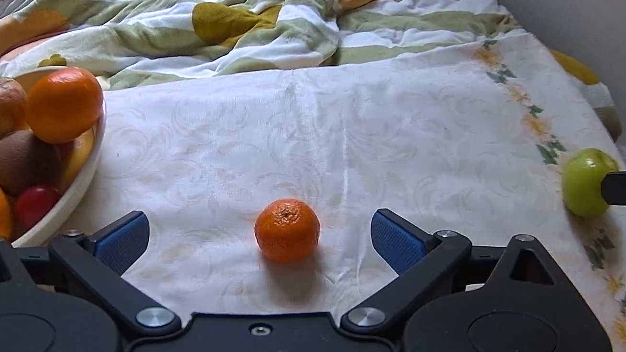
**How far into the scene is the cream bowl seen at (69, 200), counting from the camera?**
19 centimeters

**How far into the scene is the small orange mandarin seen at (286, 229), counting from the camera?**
18 centimeters

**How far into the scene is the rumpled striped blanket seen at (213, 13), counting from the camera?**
64 centimeters

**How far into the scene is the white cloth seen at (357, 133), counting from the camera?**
25 centimeters

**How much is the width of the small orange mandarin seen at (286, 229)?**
4 centimeters

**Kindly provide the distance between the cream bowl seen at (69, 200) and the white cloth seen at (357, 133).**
20 centimeters

